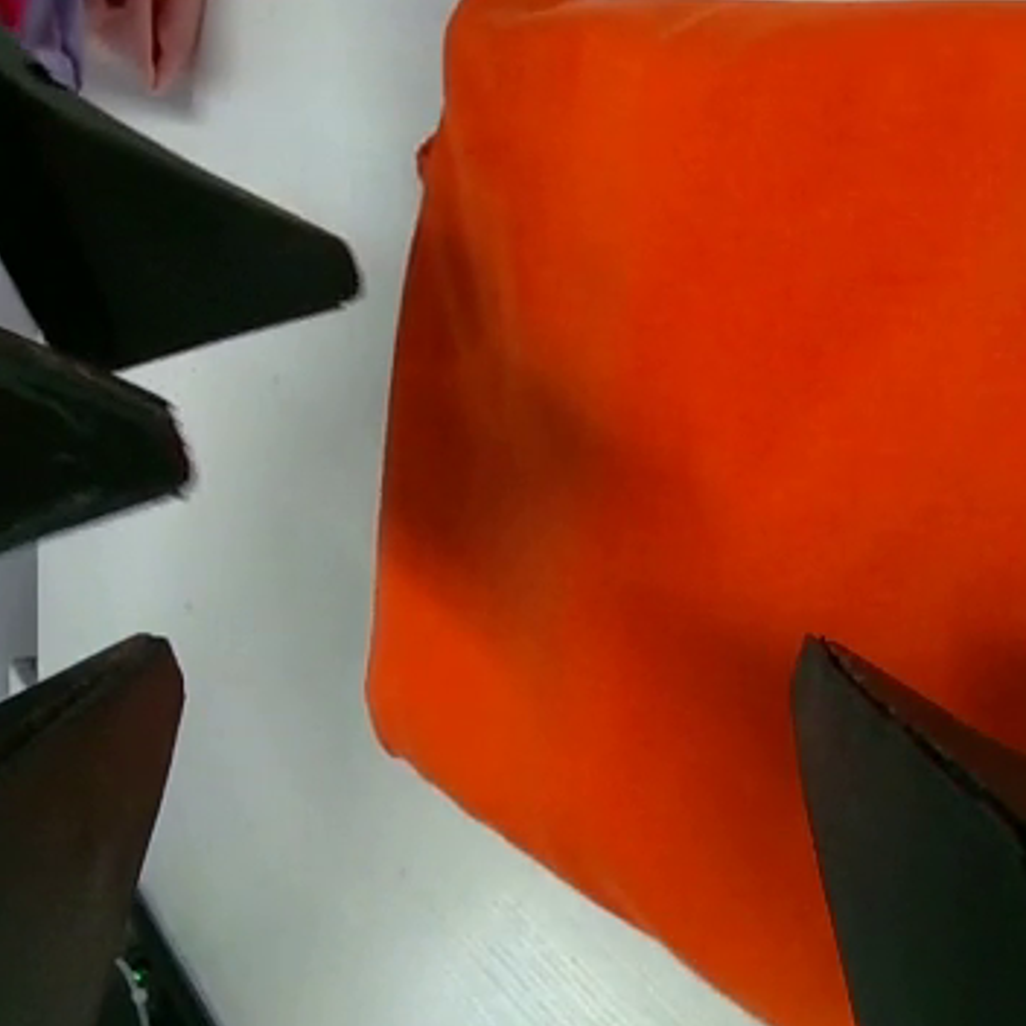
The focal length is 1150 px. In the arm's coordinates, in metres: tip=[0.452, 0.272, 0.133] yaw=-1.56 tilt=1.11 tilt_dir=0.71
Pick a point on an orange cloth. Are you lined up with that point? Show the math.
Orange cloth: pixel (989, 342)
Spot straight below the gripper: (866, 593)
Offset right in the image ≈ 0.020 m
Offset up in the image ≈ 0.043 m
Image right, in the arm's axes = (cos(yaw), sin(yaw)) = (cos(-1.56), sin(-1.56)) = (0.011, -1.000)
Image up, in the arm's axes = (-sin(yaw), cos(yaw)) = (1.000, 0.011)
Move = offset right · image right + offset up · image up = 0.020 · (0.011, -1.000) + 0.043 · (1.000, 0.011) = (0.043, -0.020) m
Goal = tip + move = (0.452, 0.272) + (0.043, -0.020) = (0.495, 0.252) m
Distance to move = √(0.043² + (-0.020)²) = 0.047 m
Lined up (within 0.02 m)? 0.047 ≥ 0.02, so no
